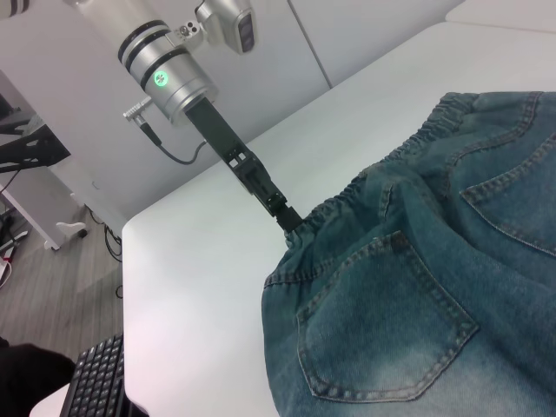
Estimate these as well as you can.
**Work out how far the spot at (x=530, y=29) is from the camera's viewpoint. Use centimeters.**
Around 65.4 centimeters.

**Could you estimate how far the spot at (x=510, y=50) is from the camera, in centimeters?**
Looks like 63.6 centimeters.

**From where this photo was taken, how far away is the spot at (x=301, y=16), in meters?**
Approximately 0.786 meters.

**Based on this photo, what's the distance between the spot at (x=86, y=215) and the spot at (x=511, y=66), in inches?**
It's about 99.4 inches.

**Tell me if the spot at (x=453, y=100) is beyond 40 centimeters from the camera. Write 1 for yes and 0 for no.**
1

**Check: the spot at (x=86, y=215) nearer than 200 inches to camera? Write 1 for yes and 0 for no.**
1

